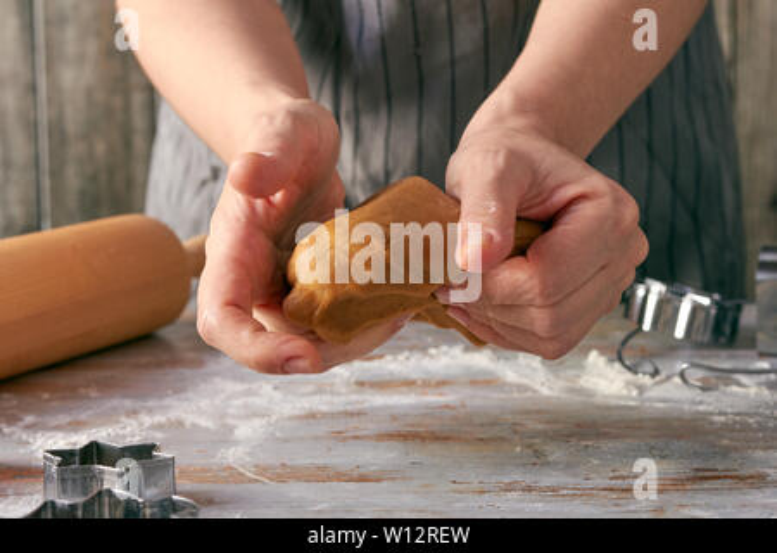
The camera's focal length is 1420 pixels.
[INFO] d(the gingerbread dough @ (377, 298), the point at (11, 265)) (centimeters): 28.2
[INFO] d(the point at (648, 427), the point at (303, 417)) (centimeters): 19.3
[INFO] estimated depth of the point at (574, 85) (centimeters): 85.6
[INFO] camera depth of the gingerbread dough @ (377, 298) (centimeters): 73.1
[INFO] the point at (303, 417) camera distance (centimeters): 80.6
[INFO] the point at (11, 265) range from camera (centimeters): 89.2
